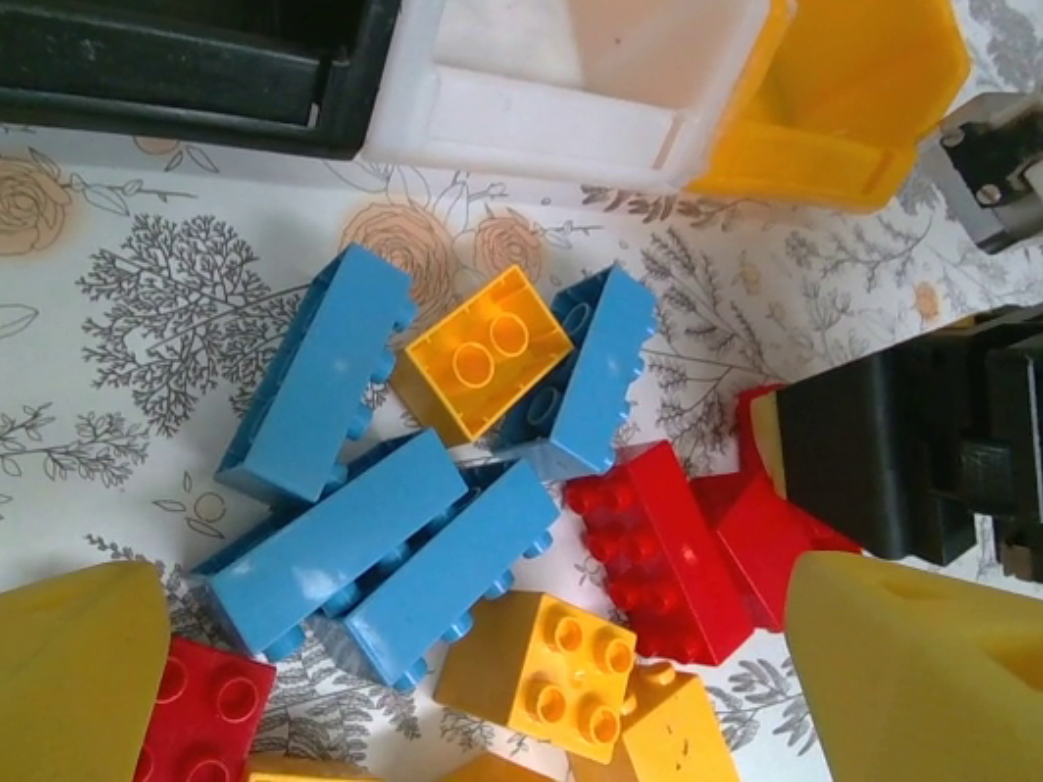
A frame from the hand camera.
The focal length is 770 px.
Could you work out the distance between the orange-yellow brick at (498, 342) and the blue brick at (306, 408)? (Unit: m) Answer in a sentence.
Going straight from the orange-yellow brick at (498, 342) to the blue brick at (306, 408) covers 0.066 meters.
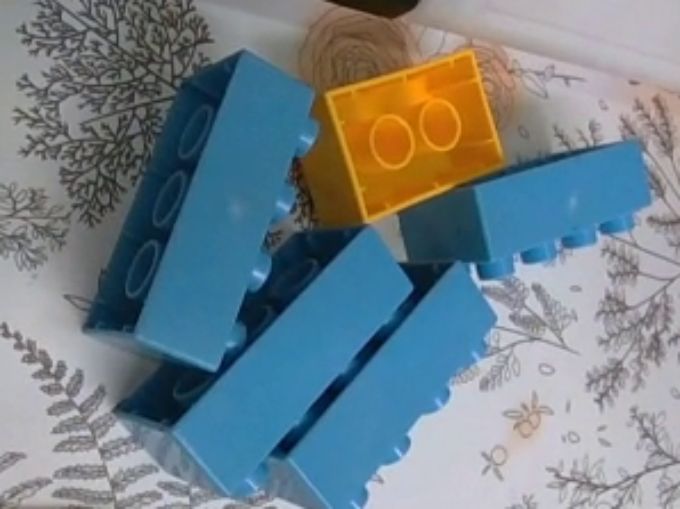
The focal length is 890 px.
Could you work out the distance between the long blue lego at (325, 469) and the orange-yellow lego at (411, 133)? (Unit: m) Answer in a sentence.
Going straight from the long blue lego at (325, 469) to the orange-yellow lego at (411, 133) covers 0.082 meters.
